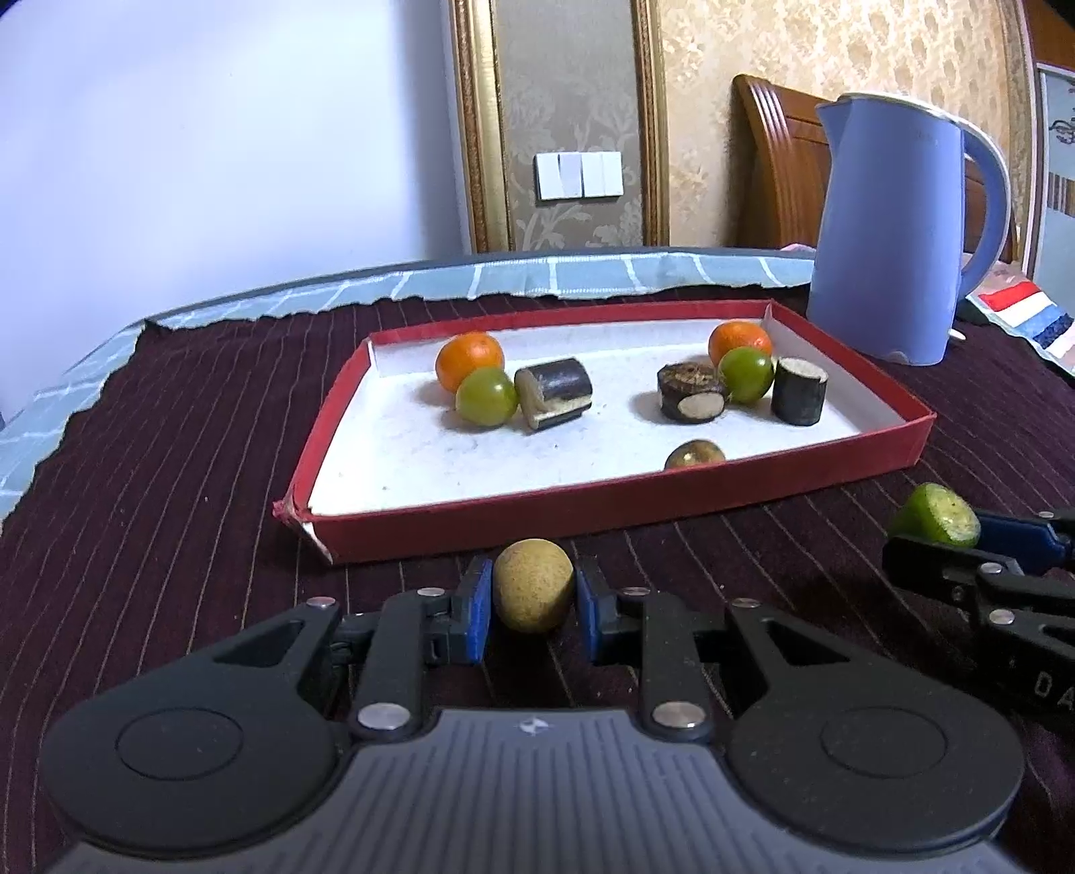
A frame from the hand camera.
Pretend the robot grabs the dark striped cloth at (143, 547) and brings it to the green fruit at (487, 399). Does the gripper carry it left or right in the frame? right
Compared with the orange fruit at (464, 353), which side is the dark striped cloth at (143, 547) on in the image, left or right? left
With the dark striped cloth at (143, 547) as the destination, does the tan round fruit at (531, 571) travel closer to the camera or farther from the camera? farther
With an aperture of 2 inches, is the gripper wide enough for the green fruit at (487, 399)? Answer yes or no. Yes.
